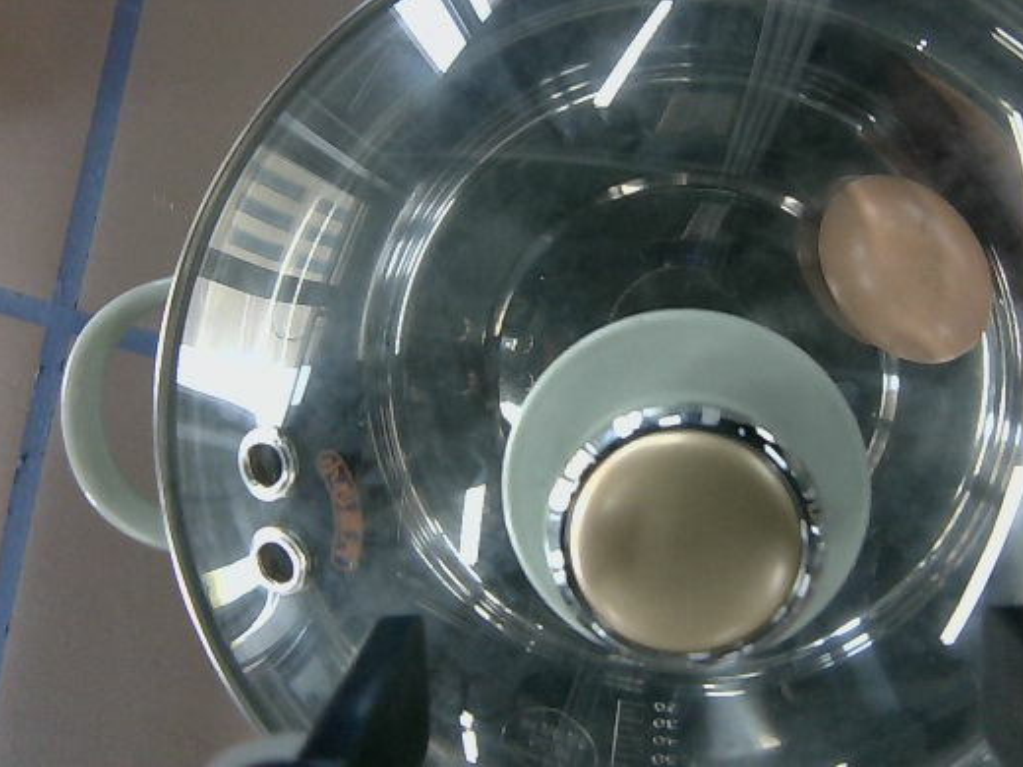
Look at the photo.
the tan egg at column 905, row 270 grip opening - 4 cm
